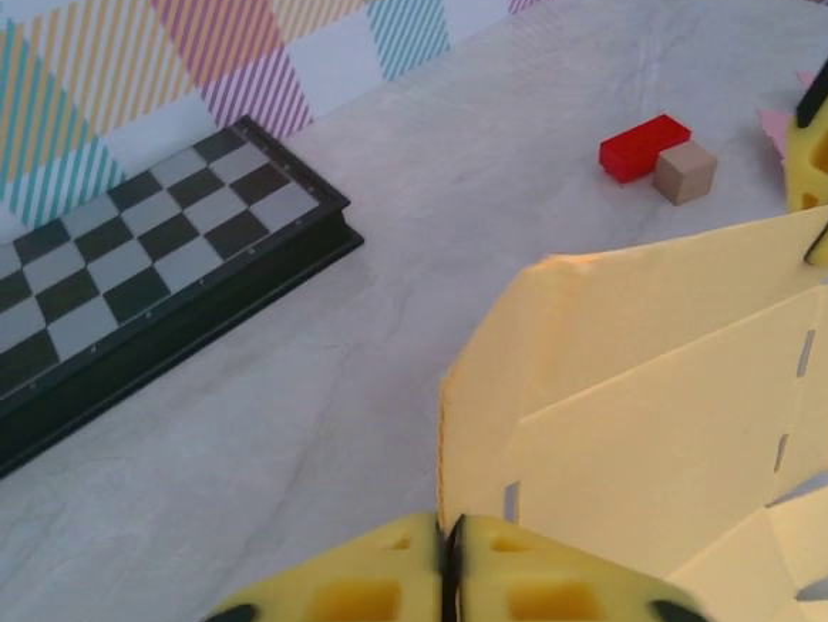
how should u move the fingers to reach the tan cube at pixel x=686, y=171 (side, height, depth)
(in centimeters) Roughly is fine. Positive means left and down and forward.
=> -17, 0, 33
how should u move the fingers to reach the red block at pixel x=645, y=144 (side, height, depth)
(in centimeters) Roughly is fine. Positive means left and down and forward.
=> -15, -2, 38
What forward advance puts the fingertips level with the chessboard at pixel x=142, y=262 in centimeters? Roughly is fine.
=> 32
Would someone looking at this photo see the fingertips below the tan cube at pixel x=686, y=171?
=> yes
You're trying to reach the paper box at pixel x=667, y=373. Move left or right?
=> right
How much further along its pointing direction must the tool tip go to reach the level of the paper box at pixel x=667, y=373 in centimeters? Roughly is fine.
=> 6
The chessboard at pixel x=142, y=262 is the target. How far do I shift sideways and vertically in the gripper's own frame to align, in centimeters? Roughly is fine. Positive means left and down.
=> 22, 6
